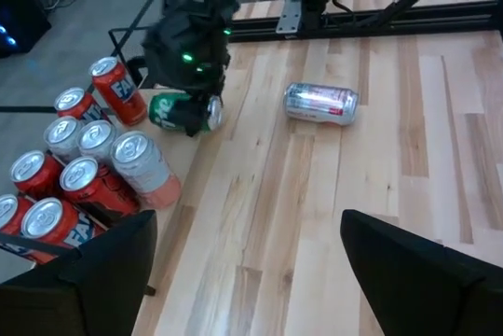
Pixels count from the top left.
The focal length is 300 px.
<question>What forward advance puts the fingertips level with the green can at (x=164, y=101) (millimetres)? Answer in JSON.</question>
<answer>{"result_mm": 377}</answer>
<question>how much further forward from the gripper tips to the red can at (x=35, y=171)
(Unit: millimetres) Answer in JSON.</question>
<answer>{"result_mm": 294}</answer>
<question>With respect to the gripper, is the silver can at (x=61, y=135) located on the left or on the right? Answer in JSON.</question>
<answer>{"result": "left"}</answer>
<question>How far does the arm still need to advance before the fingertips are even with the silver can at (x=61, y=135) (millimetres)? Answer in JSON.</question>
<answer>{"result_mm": 344}</answer>
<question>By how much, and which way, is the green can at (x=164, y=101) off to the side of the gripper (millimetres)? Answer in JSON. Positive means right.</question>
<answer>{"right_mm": -101}</answer>
